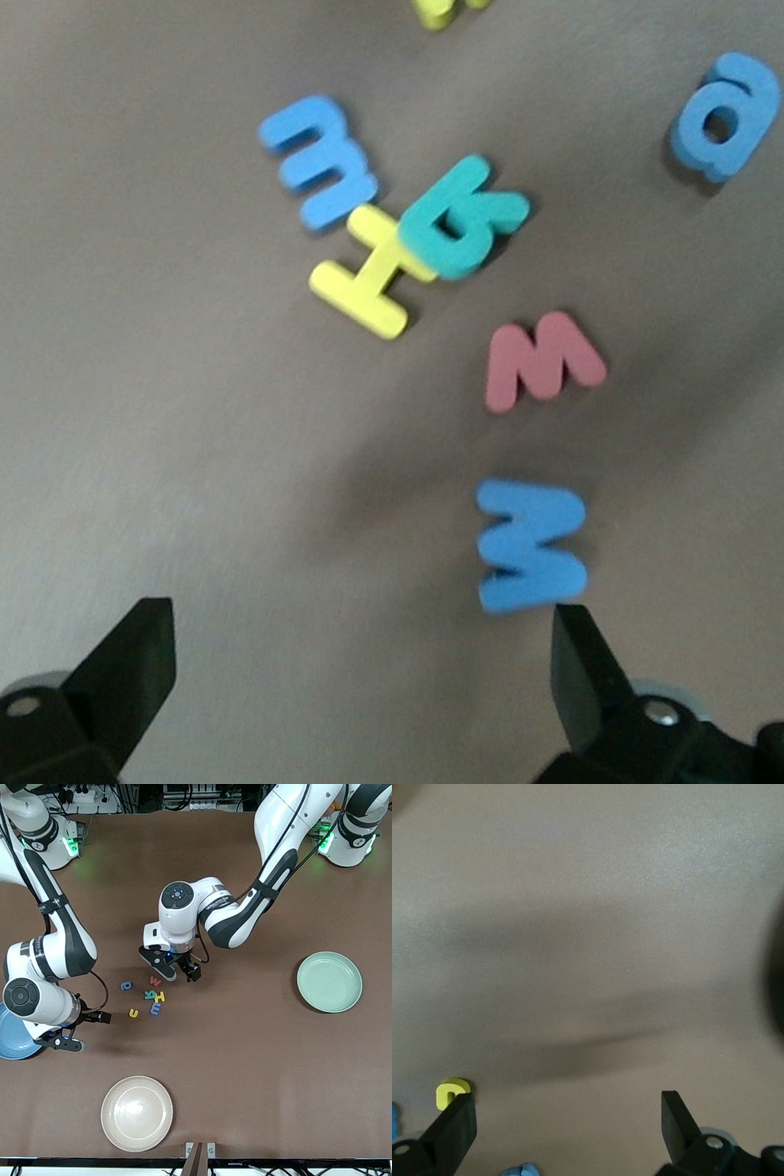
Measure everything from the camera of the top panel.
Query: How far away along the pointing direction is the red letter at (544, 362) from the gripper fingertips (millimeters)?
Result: Around 30 millimeters
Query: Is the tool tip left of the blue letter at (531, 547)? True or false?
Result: True
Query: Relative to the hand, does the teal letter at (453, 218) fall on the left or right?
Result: Right
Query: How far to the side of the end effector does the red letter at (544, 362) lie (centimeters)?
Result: Right by 5.1 centimeters
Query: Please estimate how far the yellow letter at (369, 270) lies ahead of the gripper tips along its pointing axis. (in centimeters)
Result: Around 3.4 centimeters
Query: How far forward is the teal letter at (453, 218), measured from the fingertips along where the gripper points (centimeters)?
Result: Around 3.1 centimeters
